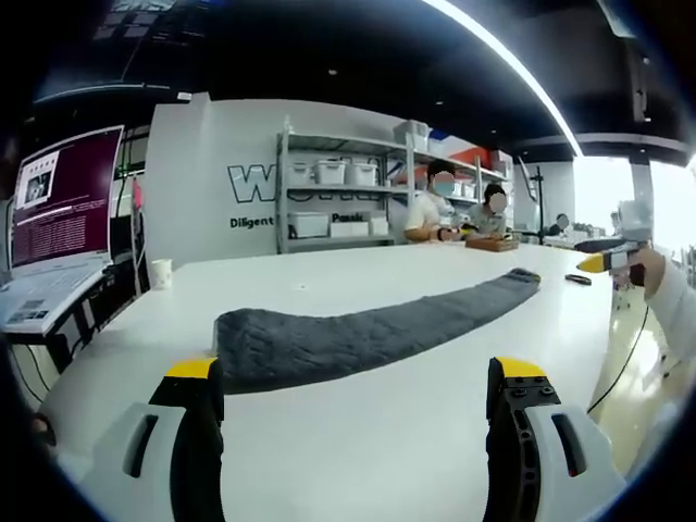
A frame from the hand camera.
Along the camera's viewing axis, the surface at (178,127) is 71 inches out.
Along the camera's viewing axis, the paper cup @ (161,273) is 19 inches out.
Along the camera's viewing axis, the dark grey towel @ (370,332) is 12 inches out.
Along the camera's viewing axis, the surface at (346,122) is 110 inches out.
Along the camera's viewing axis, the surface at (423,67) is 75 inches out.
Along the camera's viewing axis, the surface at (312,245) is 110 inches out.
